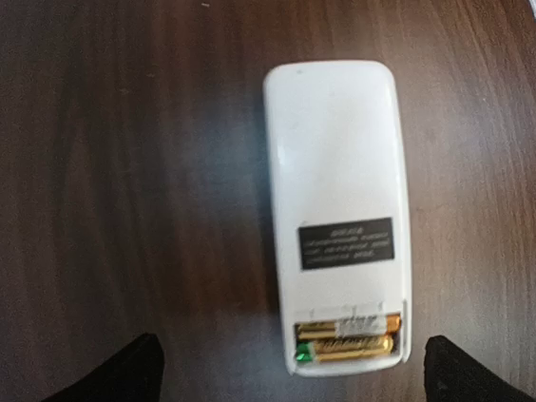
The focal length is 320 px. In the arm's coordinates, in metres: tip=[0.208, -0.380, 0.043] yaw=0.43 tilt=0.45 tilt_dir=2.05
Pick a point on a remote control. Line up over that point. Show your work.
Remote control: pixel (338, 183)
Where the gripper would land: (293, 333)
Gap right in the picture ~ 0.016 m
Gap up in the picture ~ 0.056 m
Picture right, in the arm's axes = (cos(yaw), sin(yaw)) = (cos(0.43), sin(0.43)) = (0.909, 0.417)
Picture up, in the arm's axes = (-sin(yaw), cos(yaw)) = (-0.417, 0.909)
Move = gap right * picture right + gap up * picture up = 0.016 * (0.909, 0.417) + 0.056 * (-0.417, 0.909) = (-0.009, 0.058) m
New position = tip + move = (0.208, -0.380) + (-0.009, 0.058) = (0.199, -0.322) m
Length of the move = sqrt((-0.009)**2 + 0.058**2) = 0.059 m
Already lined up (within 0.02 m)? 0.059 >= 0.02, so no
